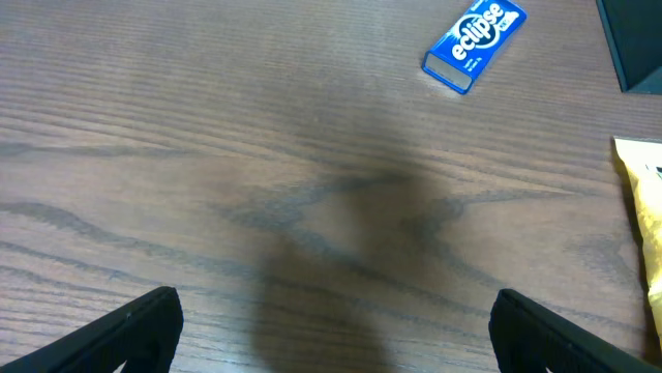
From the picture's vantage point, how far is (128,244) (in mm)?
202

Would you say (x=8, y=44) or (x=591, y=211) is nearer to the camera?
(x=591, y=211)

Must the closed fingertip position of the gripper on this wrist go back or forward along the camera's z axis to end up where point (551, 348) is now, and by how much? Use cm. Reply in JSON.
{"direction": "back", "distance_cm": 2.8}

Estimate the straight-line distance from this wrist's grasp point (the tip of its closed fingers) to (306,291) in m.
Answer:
0.10

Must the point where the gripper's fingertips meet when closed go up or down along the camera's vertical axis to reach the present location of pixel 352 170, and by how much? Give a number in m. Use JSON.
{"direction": "up", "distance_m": 0.045}

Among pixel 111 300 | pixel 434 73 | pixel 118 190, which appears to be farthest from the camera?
pixel 434 73

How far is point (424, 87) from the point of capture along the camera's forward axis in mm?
243

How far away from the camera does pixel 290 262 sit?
0.20m

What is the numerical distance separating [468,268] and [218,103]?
198 millimetres

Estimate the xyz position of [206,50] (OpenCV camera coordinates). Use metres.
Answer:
(-0.098, -0.105, 0.256)

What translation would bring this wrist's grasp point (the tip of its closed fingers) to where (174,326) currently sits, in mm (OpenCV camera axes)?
(-44, 6, -1)

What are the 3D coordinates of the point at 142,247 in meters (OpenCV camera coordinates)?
(-0.116, 0.036, 0.202)

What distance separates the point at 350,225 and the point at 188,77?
0.16 meters

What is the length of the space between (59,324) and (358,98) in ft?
0.75

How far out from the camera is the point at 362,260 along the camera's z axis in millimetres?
199

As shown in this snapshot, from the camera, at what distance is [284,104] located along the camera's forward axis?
0.782ft

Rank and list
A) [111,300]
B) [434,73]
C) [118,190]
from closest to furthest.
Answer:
1. [111,300]
2. [118,190]
3. [434,73]

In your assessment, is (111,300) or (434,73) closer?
(111,300)

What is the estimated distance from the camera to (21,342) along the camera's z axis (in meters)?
0.18

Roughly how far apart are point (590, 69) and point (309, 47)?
21.2 centimetres

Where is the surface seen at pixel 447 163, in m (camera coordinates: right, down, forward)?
(0.075, -0.016, 0.221)

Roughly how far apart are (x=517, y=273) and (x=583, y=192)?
0.07 m

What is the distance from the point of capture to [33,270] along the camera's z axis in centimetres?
19.6

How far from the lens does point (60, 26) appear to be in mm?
265

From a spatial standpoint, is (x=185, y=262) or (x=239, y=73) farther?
(x=239, y=73)

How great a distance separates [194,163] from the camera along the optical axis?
22.2cm

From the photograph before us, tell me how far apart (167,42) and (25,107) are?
0.355 ft
